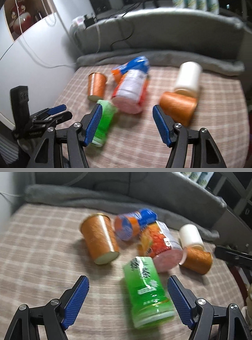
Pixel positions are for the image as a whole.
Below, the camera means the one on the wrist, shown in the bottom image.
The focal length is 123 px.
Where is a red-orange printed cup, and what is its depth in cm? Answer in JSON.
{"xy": [160, 245], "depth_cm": 23.1}
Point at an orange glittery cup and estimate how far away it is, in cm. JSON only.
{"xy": [100, 239], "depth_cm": 21.3}
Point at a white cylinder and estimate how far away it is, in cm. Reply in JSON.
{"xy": [190, 234], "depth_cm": 34.8}
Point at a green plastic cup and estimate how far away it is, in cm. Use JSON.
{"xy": [147, 291], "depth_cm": 16.7}
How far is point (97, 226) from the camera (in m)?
0.22
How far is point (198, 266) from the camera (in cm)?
28.6
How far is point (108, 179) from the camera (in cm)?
34.0
